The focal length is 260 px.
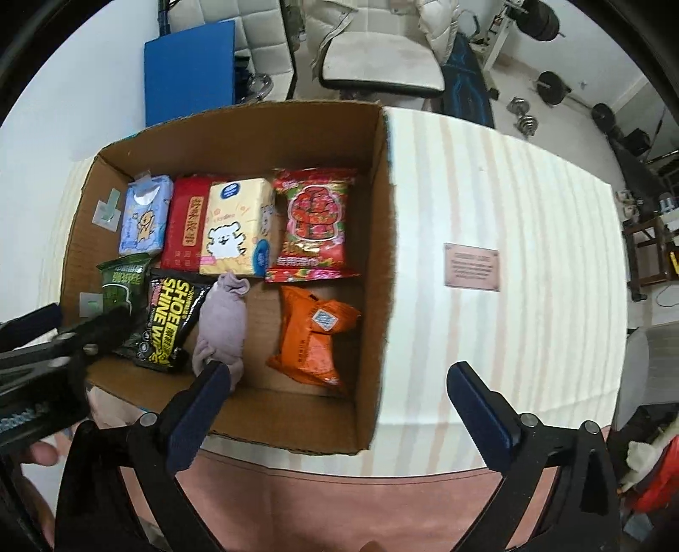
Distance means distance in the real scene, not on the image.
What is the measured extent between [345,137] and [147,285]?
26.8 cm

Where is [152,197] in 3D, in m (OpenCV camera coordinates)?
(-0.228, -0.112, 0.248)

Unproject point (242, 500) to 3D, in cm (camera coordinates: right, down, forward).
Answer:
(-12.5, 28.0, 24.4)

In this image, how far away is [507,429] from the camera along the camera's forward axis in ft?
0.208

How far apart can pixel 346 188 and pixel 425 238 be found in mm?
102

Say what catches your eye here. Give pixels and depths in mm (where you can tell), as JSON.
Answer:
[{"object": "cardboard box", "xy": [383, 237]}, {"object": "striped worktop", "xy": [509, 204], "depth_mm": 275}, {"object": "lilac sock roll", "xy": [223, 325], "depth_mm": 224}, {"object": "orange packet", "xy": [313, 339], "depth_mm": 217}]

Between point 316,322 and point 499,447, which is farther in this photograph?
point 316,322

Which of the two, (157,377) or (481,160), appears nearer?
(157,377)

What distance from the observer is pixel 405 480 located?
0.243 meters

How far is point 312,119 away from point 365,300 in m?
0.173

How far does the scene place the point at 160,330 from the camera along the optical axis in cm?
23.1

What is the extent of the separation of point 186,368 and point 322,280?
0.604ft

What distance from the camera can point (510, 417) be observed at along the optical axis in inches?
2.68

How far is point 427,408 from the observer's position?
25.3 cm

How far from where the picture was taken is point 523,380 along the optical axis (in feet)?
0.825

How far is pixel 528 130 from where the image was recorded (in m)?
1.015

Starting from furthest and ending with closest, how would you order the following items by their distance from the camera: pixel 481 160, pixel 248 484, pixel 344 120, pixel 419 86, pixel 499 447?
pixel 419 86, pixel 481 160, pixel 248 484, pixel 344 120, pixel 499 447

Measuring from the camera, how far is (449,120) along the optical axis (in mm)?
288
